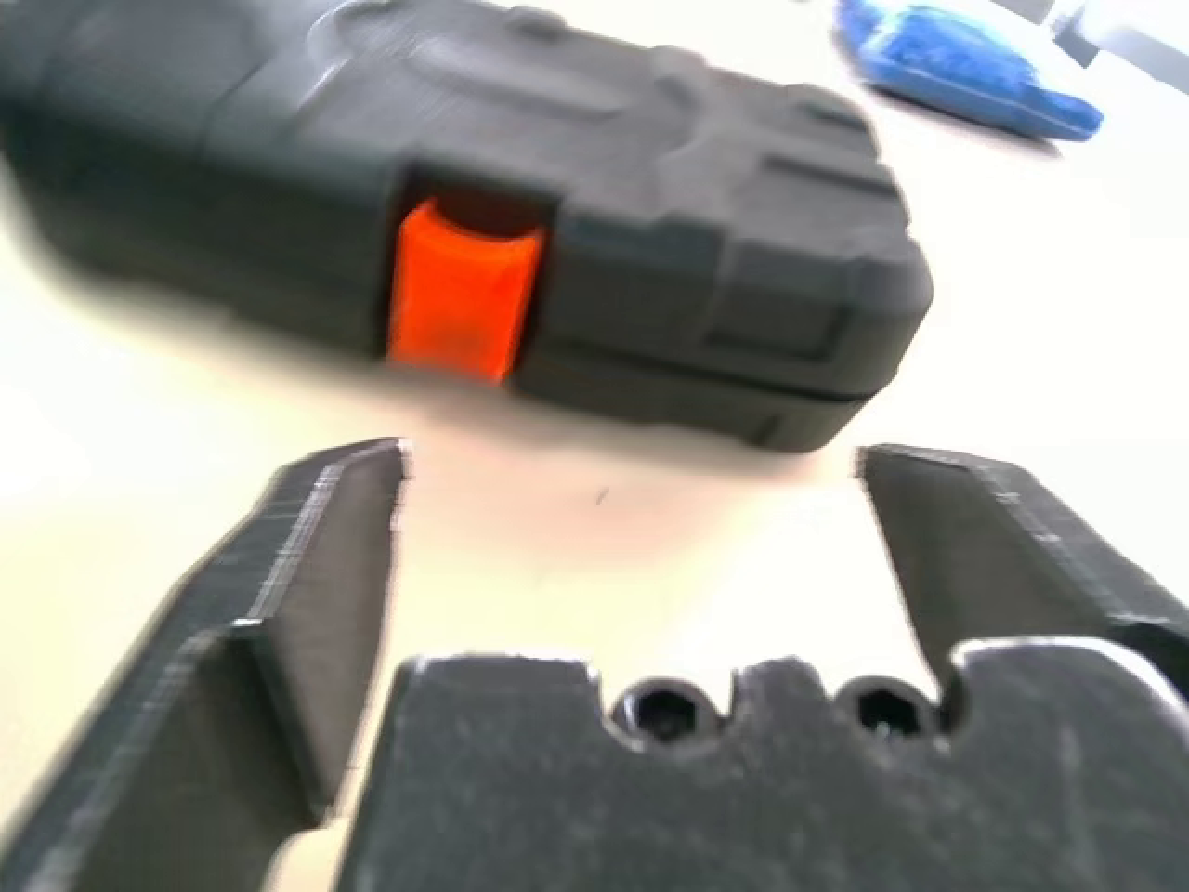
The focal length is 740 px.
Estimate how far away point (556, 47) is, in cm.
22.4
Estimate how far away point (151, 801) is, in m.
0.053
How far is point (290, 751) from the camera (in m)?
0.067
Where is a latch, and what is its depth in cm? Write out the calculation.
Pixel: (461, 288)
Opposite edges: (439, 369), (473, 232)
Size in pixels = sqrt((473 - 439)**2 + (369 - 232)**2) = 141 px
Real size ~ 3.2 cm
Depth = focal length * real size / size in pixels = 740 * 3.2 / 141 = 16.8 cm
